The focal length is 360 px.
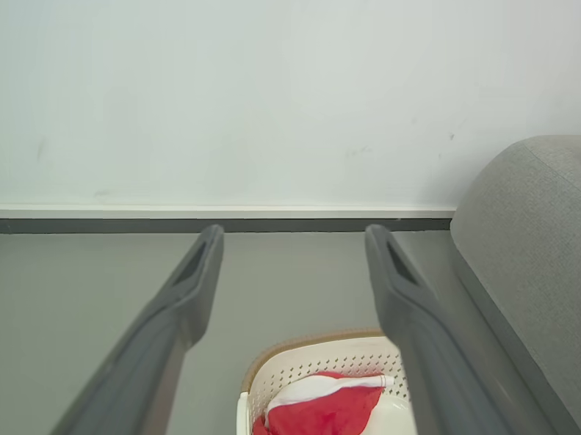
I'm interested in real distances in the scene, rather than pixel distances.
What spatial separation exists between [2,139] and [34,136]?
0.05 metres

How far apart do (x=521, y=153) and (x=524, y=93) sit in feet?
0.64

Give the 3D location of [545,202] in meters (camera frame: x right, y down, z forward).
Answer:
(0.378, -0.022, 0.510)

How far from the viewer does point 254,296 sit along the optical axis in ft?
2.18

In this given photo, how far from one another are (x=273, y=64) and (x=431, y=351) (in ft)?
1.91

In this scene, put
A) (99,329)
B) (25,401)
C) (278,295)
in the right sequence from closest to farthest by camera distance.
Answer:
(25,401)
(99,329)
(278,295)

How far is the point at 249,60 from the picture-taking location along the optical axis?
57.0cm

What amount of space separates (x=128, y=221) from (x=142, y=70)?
12.04 inches

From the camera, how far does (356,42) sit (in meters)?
0.58

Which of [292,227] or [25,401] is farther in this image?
[292,227]

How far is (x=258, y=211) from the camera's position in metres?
0.74

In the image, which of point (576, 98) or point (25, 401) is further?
point (576, 98)

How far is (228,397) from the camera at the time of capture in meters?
0.52

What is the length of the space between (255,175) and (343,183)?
0.18m

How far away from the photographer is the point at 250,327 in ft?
2.01

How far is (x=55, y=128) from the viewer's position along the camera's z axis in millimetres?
583

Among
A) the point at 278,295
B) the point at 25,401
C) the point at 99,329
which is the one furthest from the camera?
the point at 278,295

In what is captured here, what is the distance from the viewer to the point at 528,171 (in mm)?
549

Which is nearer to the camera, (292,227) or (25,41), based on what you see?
(25,41)

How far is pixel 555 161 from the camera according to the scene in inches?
20.76

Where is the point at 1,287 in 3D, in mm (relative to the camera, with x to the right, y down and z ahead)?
(-502, 122, 599)

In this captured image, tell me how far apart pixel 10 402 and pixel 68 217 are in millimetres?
334

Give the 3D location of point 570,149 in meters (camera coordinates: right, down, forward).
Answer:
(0.443, -0.108, 0.542)
